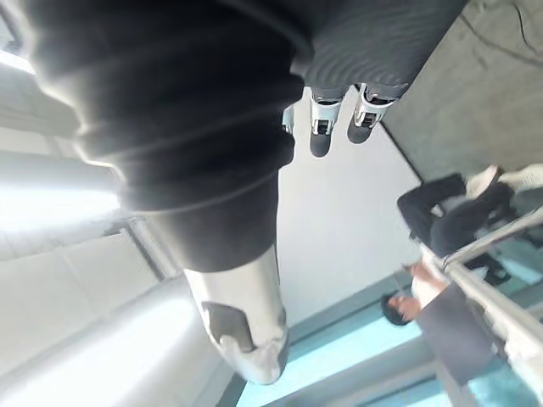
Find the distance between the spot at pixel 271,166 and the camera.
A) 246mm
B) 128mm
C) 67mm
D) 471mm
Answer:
C
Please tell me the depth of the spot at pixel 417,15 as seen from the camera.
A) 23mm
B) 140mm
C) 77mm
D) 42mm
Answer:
C
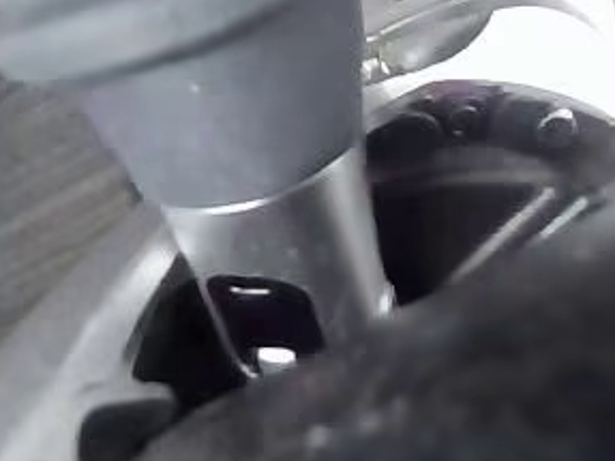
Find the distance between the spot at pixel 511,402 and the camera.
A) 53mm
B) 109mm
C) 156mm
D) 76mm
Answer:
A
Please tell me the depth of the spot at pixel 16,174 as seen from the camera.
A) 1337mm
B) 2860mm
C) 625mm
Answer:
C
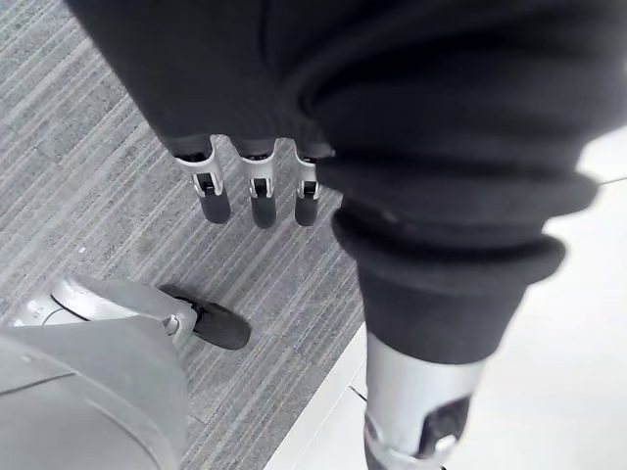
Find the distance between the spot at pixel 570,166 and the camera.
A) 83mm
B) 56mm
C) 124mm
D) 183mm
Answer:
B
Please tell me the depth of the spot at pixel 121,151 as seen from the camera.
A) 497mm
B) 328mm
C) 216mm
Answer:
A
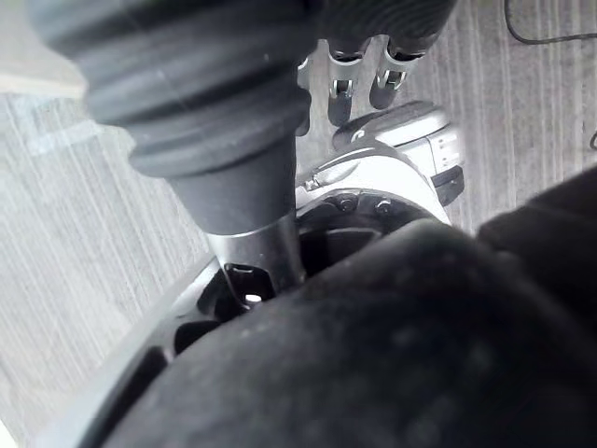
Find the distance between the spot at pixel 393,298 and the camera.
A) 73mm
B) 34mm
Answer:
A
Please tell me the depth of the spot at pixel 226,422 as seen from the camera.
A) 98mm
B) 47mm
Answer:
B
